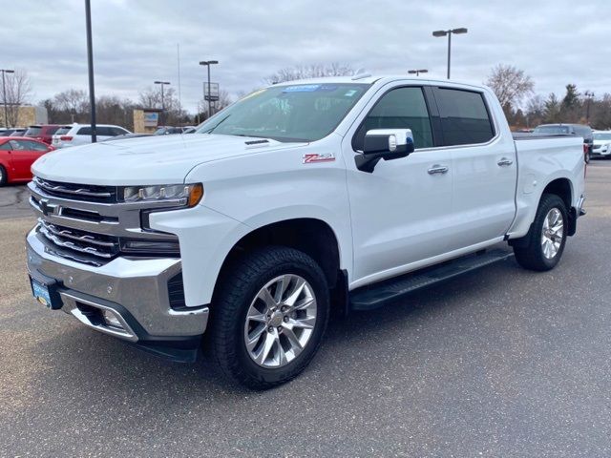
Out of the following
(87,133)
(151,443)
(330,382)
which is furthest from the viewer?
(87,133)

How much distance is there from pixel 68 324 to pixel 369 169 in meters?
2.69

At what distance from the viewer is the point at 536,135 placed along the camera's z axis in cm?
604

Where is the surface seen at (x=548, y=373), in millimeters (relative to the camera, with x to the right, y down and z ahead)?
(1606, 956, 3754)

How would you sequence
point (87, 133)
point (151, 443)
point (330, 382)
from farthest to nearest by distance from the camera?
point (87, 133)
point (330, 382)
point (151, 443)

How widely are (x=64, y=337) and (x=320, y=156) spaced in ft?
7.92

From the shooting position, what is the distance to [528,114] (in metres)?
72.9

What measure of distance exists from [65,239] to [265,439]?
1.65 meters

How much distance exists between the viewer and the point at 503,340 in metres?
4.33

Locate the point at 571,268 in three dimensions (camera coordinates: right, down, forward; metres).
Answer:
(3.01, 0.45, 6.42)

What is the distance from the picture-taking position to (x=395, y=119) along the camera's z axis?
4316mm

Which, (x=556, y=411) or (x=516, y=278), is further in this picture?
(x=516, y=278)

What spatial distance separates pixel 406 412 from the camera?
3258 mm

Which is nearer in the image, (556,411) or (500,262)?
(556,411)

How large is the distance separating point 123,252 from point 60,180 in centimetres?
64

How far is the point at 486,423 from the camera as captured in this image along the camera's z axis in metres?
3.14

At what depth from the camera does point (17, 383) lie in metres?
3.59

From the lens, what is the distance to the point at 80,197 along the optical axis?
3.15 m

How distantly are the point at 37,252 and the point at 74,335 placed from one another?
1077mm

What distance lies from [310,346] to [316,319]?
0.18 m

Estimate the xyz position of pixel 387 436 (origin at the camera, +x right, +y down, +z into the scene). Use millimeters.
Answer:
(434, 1103, 3018)

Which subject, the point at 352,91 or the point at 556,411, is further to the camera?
the point at 352,91

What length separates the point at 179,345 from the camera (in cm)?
310
